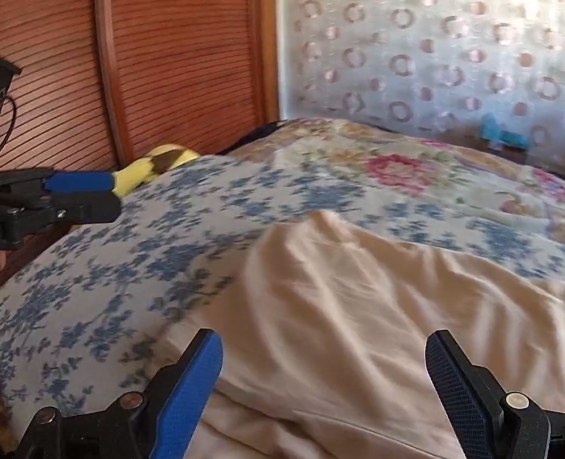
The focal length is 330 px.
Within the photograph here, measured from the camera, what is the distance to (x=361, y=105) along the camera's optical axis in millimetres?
2156

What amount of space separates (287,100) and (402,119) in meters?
0.88

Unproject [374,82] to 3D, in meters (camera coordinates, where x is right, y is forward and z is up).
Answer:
(0.571, 2.028, 0.966)

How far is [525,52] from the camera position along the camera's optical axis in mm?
1374

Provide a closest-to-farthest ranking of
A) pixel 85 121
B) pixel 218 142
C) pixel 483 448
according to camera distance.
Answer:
pixel 483 448
pixel 85 121
pixel 218 142

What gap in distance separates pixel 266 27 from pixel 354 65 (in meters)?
0.87

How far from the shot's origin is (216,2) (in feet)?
3.52

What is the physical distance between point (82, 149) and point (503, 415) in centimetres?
108.2

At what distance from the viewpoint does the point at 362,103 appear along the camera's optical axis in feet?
7.03

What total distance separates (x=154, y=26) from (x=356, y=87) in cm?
152.7

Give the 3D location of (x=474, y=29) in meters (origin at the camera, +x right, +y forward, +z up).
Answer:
(1.044, 1.489, 1.183)

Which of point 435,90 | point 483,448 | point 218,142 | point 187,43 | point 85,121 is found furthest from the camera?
point 435,90

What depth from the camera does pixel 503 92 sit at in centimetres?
157.5

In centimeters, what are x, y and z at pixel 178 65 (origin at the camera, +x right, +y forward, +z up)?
(-37.0, 105.8, 57.1)

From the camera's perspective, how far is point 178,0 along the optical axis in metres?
0.94

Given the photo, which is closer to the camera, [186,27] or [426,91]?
[186,27]

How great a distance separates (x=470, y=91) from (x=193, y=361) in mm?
2147

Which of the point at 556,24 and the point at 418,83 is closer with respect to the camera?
the point at 556,24

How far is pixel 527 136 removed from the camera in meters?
1.61

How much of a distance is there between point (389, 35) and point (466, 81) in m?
0.55

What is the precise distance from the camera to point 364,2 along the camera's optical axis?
69.65 inches

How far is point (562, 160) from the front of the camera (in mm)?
1526

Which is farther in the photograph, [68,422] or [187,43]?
[187,43]
